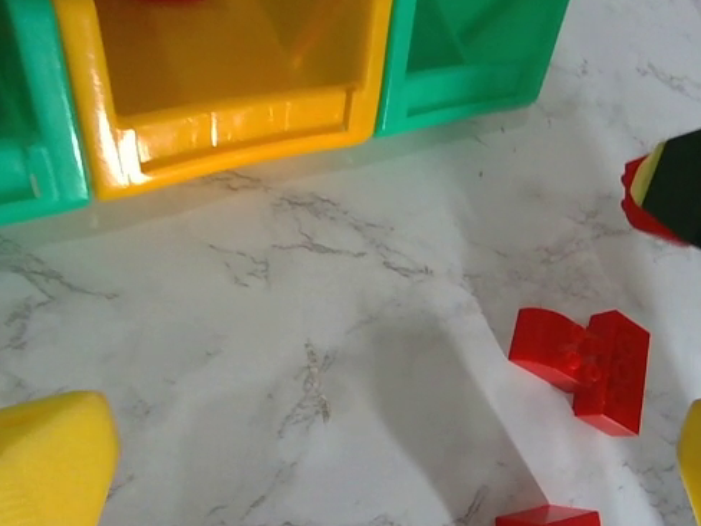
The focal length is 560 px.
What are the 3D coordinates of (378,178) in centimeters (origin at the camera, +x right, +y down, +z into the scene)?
(1.5, -4.4, 29.1)

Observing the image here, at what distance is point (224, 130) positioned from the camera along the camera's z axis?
21.4 centimetres

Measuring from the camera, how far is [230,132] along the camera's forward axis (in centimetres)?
21.7

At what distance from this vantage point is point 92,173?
0.191 m

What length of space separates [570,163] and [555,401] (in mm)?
159

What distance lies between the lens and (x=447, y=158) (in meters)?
0.315

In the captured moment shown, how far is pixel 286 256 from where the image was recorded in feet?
0.843

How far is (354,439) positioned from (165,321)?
94mm

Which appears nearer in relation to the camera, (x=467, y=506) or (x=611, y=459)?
(x=467, y=506)

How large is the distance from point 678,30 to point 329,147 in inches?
16.66

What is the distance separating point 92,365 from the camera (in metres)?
0.212

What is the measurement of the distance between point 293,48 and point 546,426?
0.236 meters

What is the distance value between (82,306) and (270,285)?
0.241 feet

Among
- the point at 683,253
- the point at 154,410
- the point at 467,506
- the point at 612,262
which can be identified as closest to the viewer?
the point at 154,410

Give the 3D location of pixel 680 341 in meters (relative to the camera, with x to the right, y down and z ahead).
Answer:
(0.227, 0.054, 0.371)

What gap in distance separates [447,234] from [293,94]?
11.8 centimetres

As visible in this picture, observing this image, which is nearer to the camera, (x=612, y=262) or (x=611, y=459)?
(x=611, y=459)

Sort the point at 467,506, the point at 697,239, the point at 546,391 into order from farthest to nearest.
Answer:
the point at 546,391
the point at 467,506
the point at 697,239

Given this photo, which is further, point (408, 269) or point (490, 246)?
point (490, 246)

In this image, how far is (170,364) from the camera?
0.734 ft

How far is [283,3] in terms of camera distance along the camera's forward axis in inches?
10.56

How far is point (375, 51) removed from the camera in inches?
9.04

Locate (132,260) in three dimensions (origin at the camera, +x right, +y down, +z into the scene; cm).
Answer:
(-8.5, -0.1, 22.7)
